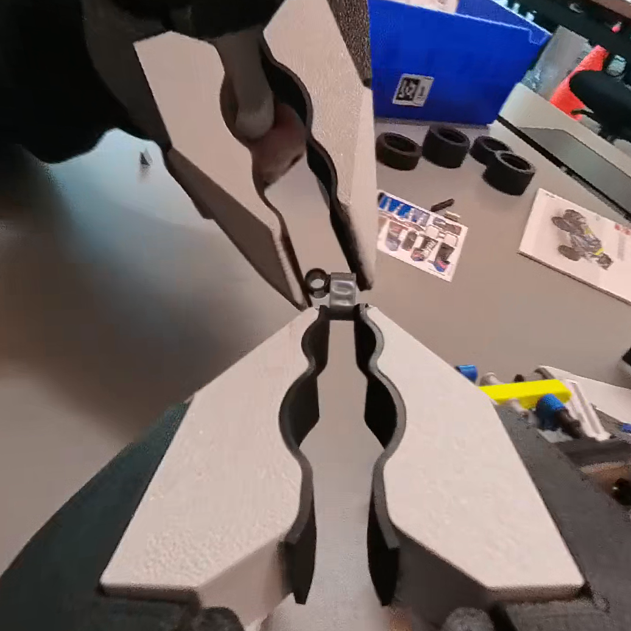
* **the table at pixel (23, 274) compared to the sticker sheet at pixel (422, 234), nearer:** the table
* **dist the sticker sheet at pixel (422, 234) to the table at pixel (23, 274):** 261 mm
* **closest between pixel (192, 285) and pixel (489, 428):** pixel (489, 428)
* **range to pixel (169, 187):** 342 mm
